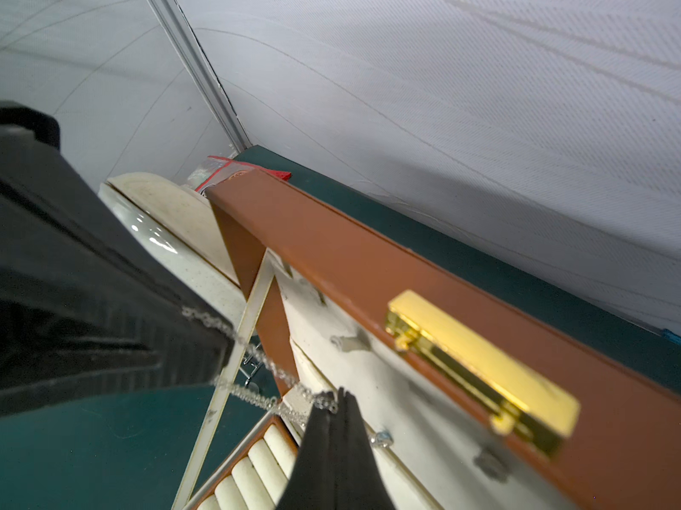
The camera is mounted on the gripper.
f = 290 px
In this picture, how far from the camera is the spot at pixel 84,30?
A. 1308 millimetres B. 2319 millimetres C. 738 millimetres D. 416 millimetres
D. 416 millimetres
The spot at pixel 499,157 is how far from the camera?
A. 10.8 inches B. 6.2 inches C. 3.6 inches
A. 10.8 inches
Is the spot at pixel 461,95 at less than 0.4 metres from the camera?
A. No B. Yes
B. Yes
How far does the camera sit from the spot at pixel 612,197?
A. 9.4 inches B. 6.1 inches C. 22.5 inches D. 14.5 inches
A. 9.4 inches
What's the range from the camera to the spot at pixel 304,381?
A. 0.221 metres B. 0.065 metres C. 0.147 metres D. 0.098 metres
A. 0.221 metres
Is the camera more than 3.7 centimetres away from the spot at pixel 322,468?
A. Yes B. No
A. Yes
